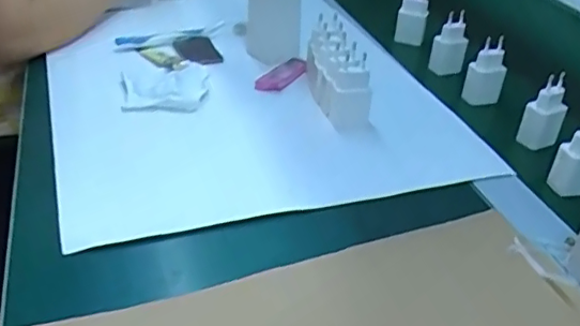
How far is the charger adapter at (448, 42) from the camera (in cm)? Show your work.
Edges: (461, 10), (447, 75)
Actual size: about 8.8 cm
Apparent size = sqrt((461 - 447)^2 + (75 - 10)^2) = 66 px
Focal length: about 610 px
Depth = focal length * actual size / apparent size = 610 * 8.8 / 66 = 81.3 cm
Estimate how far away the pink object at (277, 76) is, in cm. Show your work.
Edges: (257, 90), (304, 60)
Actual size: about 6.6 cm
Apparent size = sqrt((304 - 257)^2 + (90 - 60)^2) = 56 px
Depth = focal length * actual size / apparent size = 610 * 6.6 / 56 = 71.9 cm
